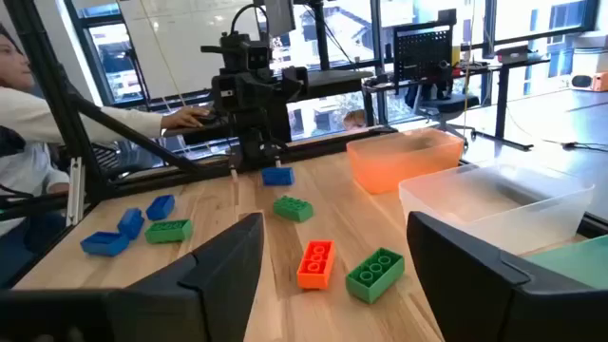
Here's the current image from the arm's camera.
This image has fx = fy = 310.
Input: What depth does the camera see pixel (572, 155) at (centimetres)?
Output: 234.5
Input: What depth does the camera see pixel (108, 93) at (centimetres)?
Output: 295.0
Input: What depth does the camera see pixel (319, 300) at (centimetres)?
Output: 32.8
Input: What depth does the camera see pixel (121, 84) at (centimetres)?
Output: 296.2
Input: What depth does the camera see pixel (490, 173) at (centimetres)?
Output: 44.7
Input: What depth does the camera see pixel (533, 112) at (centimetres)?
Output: 341.4
